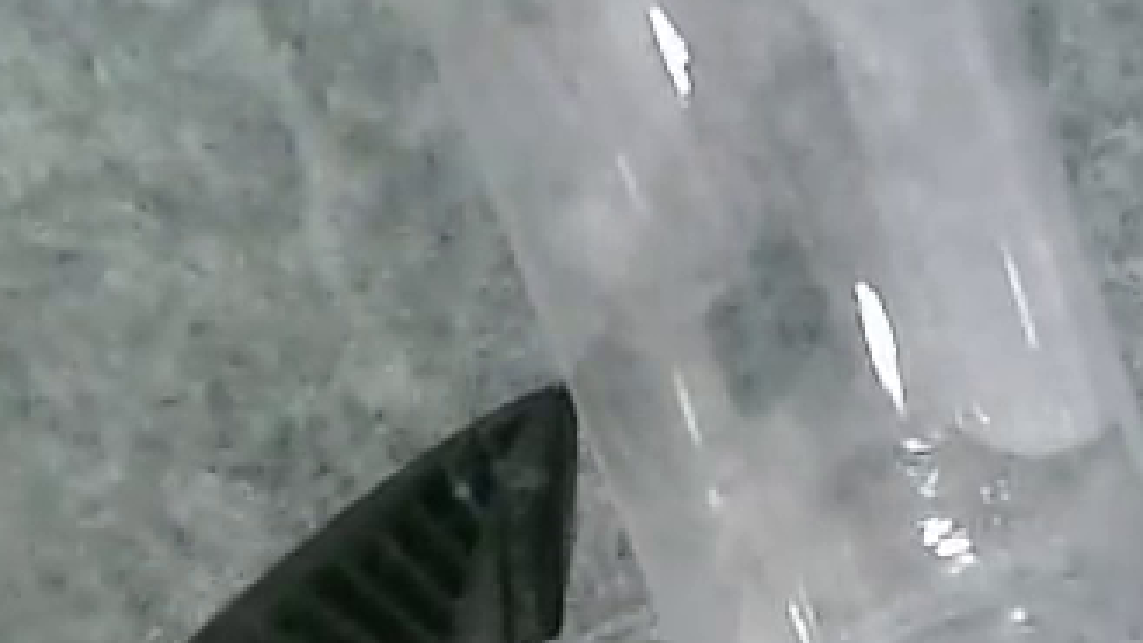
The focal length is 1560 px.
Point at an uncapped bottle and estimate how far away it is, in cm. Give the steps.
Pixel: (752, 158)
Edge pixels: (499, 207), (1024, 49)
Apparent span = √((1024 - 499)² + (207 - 49)²) = 548 px
True span ≈ 5.1 cm
Distance = focal length · true span / apparent span = 1560 · 5.1 / 548 = 14.5 cm
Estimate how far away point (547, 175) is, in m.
0.135
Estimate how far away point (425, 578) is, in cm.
10.7
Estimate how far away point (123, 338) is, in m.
0.133
